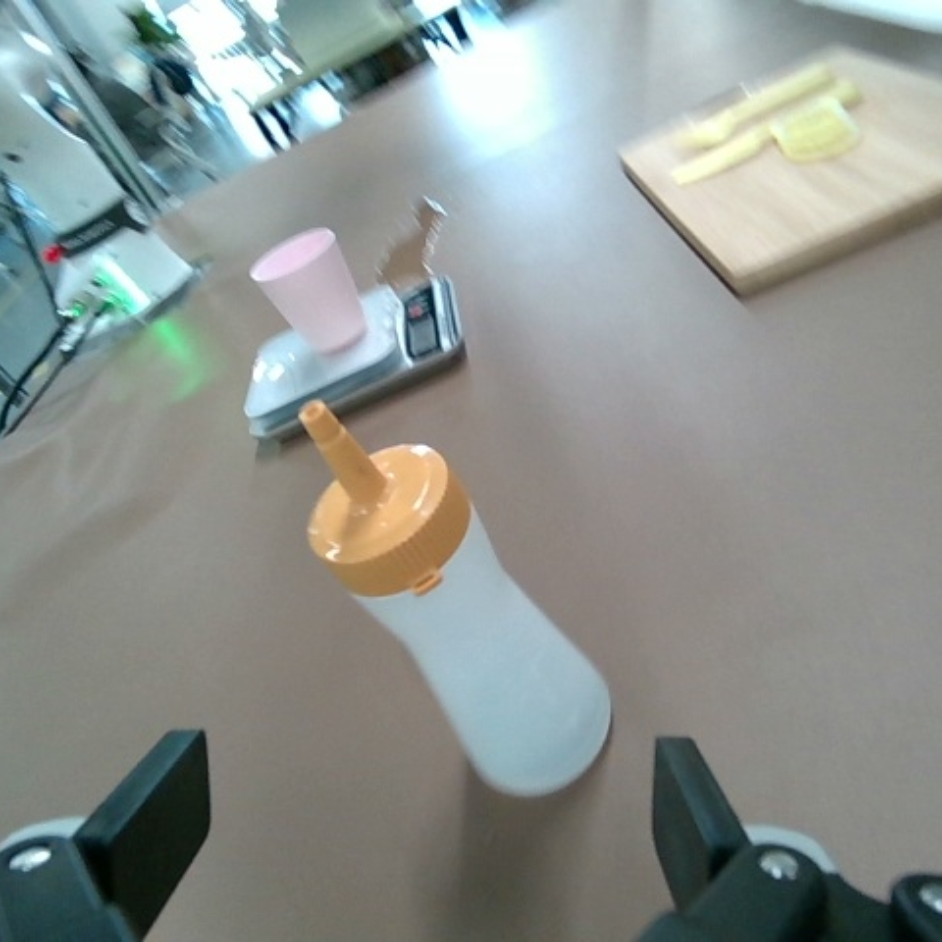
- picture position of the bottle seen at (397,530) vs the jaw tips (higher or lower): Higher
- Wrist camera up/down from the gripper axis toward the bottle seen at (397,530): Up
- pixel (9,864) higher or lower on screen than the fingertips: Lower
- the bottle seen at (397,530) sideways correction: 1.7 cm to the left
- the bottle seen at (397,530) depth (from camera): 23.7 cm
